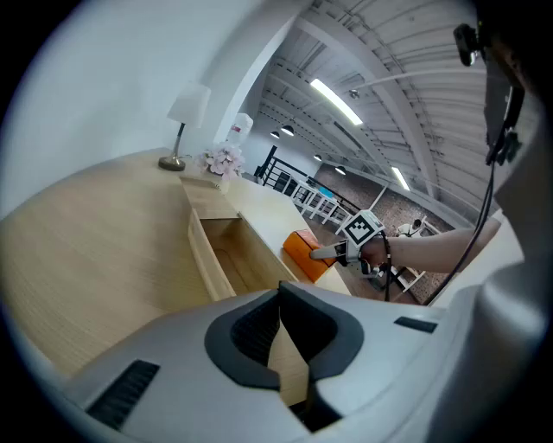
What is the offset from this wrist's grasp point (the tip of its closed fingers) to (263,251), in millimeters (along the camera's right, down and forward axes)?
(-35, 6, 145)

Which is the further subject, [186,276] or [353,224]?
[353,224]

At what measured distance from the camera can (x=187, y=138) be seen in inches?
33.40

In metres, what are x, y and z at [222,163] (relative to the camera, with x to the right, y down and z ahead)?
(-0.185, -0.193, 0.398)

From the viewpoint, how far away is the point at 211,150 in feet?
1.25

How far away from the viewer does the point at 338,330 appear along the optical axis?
0.05 meters

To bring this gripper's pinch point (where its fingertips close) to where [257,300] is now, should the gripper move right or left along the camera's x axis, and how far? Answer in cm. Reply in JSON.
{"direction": "left", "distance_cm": 2.2}

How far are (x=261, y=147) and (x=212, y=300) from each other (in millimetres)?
5934

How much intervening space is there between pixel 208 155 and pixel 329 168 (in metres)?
6.17

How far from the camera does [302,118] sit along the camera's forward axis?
13.599ft

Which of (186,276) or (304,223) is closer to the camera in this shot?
(186,276)

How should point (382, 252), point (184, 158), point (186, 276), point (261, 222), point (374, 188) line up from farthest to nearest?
point (374, 188)
point (184, 158)
point (261, 222)
point (382, 252)
point (186, 276)

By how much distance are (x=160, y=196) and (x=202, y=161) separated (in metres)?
0.18

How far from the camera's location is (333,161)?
18.130ft

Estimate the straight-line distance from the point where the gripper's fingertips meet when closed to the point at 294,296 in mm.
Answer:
25

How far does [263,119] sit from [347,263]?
6.32 metres

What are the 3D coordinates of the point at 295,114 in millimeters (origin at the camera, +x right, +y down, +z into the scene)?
(644, -3983, 4052)

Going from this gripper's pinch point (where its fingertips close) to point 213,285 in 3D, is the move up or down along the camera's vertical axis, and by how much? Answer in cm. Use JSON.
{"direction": "down", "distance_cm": 4.2}

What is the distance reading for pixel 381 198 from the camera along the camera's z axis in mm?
4399

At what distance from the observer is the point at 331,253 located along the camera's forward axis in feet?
1.06

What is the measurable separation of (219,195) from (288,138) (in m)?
5.97

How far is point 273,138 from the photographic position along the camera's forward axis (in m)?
5.06

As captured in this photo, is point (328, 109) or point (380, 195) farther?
point (380, 195)

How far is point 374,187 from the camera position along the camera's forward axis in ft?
15.01

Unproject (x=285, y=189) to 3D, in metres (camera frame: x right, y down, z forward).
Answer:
(0.228, -0.924, 3.764)

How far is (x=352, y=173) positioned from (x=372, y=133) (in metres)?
2.32

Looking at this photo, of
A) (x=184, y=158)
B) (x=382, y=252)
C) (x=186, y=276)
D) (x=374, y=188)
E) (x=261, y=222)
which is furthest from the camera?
(x=374, y=188)
